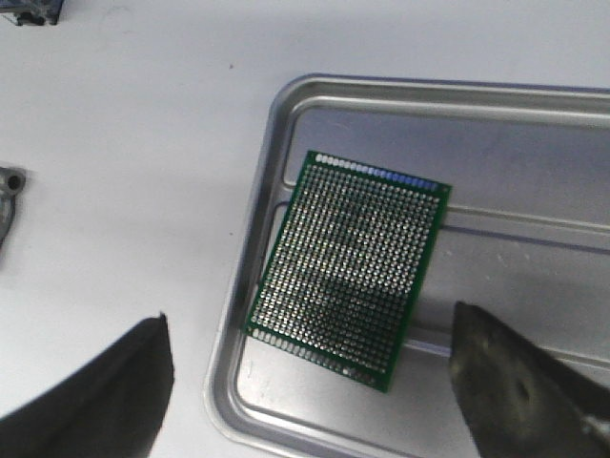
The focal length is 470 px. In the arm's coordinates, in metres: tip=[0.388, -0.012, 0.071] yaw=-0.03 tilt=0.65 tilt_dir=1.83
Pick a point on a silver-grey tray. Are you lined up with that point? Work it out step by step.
Silver-grey tray: at (521, 252)
Where the gripper would land if it went straight down: (349, 345)
Error right in the picture ≈ 0.063 m
Error up in the picture ≈ 0.032 m
Picture right, in the arm's axes = (cos(yaw), sin(yaw)) = (cos(-0.03), sin(-0.03)) = (1.000, -0.030)
Picture up, in the arm's axes = (-sin(yaw), cos(yaw)) = (0.030, 1.000)
Move = error right · picture right + error up · picture up = 0.063 · (1.000, -0.030) + 0.032 · (0.030, 1.000) = (0.064, 0.030) m
Goal = tip + move = (0.388, -0.012) + (0.064, 0.030) = (0.452, 0.018) m
Length of the move = √(0.064² + 0.030²) = 0.071 m
Lined up (within 0.02 m)? 0.071 ≥ 0.02, so no
